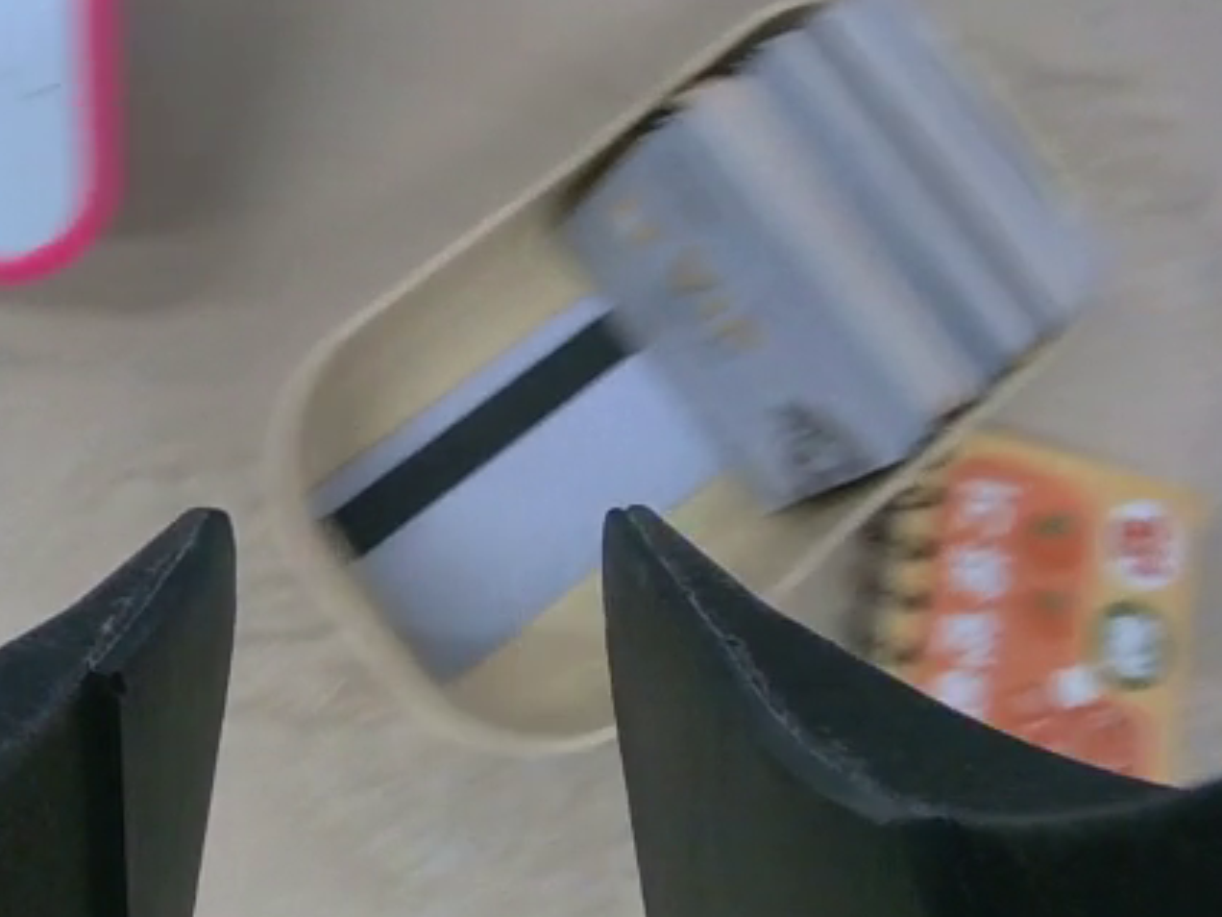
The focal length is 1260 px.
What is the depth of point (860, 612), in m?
0.30
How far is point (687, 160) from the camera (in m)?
0.26
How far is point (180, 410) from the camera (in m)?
0.29
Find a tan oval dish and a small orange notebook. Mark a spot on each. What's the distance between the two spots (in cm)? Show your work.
Tan oval dish: pixel (494, 284), depth: about 30.8 cm
Small orange notebook: pixel (1030, 572), depth: about 30.2 cm
Gap in the image plane: about 14.7 cm
Depth gap = 30.8 - 30.2 = 0.6 cm
Total distance = sqrt(gap in the image plane^2 + depth gap^2) = sqrt(14.7^2 + 0.6^2) = 14.7 cm
